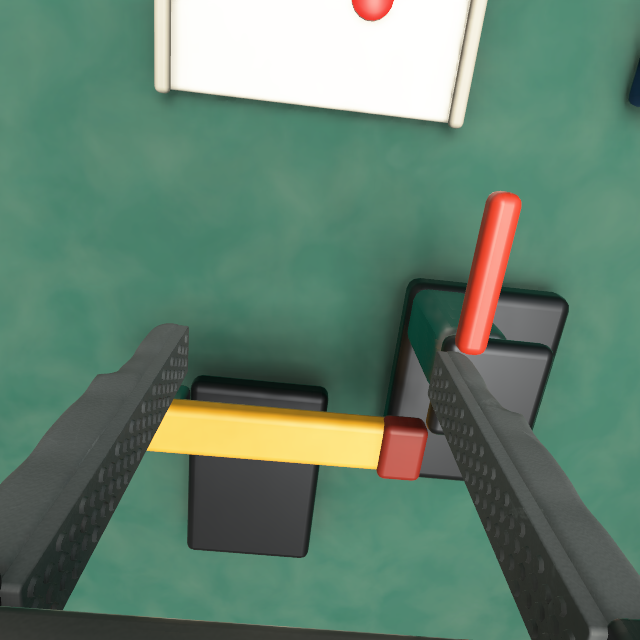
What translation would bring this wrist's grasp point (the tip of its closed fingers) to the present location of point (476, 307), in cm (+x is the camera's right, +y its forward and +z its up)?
(5.9, 1.3, 1.8)

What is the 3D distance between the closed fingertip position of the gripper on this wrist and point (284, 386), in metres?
0.165

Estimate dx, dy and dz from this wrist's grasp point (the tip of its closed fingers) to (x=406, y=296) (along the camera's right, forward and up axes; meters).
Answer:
(0.056, 0.144, 0.028)

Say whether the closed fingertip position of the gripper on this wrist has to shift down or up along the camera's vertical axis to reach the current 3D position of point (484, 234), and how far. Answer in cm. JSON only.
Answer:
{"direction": "up", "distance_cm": 4.3}

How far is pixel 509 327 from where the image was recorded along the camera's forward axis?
30.7cm

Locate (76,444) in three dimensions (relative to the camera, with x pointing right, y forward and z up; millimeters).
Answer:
(-48, 98, -24)

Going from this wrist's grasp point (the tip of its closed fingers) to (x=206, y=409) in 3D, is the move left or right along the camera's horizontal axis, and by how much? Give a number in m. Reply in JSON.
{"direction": "left", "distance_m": 0.057}

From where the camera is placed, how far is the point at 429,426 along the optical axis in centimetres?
23.6

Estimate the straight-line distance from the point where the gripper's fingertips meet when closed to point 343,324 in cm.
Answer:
16.7

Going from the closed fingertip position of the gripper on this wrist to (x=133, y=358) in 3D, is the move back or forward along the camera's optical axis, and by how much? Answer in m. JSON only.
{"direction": "back", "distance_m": 0.030}

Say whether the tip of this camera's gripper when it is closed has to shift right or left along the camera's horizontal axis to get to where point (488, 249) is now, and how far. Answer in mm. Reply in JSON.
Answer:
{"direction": "right", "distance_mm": 61}

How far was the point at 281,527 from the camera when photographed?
36.0 cm

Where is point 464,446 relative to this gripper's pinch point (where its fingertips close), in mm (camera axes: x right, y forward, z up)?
(40, -38, -19)

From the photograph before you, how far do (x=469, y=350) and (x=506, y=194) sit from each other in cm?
5.7

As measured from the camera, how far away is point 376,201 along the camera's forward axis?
0.305 metres

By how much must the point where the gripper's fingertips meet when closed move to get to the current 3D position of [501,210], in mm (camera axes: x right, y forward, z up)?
(63, 0, 50)

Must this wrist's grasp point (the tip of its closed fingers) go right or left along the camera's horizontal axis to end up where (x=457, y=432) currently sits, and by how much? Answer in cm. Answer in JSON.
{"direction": "right", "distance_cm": 4.1}

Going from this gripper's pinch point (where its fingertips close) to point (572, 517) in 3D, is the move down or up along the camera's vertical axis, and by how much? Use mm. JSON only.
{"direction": "down", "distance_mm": 24}
